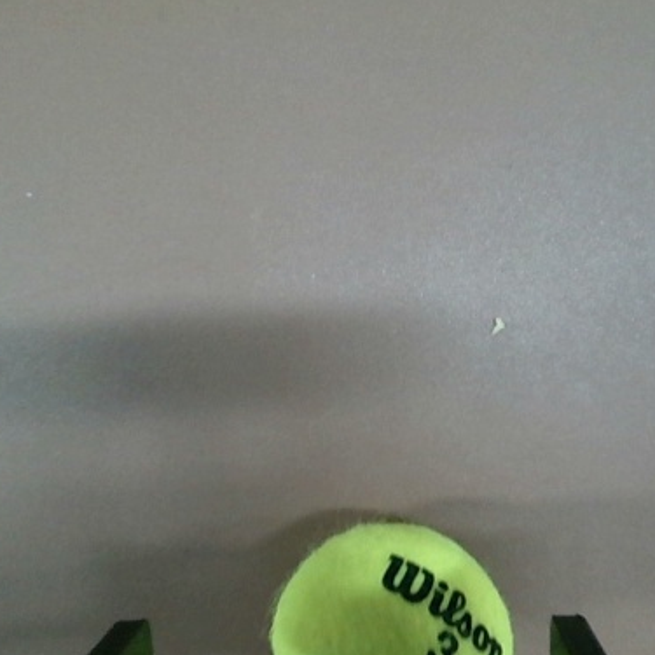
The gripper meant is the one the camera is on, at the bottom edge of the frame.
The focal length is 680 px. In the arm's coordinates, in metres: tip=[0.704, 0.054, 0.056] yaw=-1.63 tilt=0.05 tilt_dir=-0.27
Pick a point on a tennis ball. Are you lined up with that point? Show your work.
Tennis ball: at (390, 636)
Where the gripper would land: (353, 627)
Offset right in the picture ≈ 0.009 m
Offset up in the picture ≈ -0.002 m
Picture right, in the arm's axes = (cos(yaw), sin(yaw)) = (cos(-1.63), sin(-1.63)) = (-0.059, -0.998)
Picture up, in the arm's axes = (-sin(yaw), cos(yaw)) = (0.998, -0.059)
Move = offset right * picture right + offset up * picture up = 0.009 * (-0.059, -0.998) + (-0.002) * (0.998, -0.059) = (-0.003, -0.009) m
New position = tip + move = (0.704, 0.054) + (-0.003, -0.009) = (0.701, 0.045) m
Length of the move = sqrt((-0.003)^2 + (-0.009)^2) = 0.009 m
Lined up (within 0.02 m)? 0.009 < 0.02, so yes
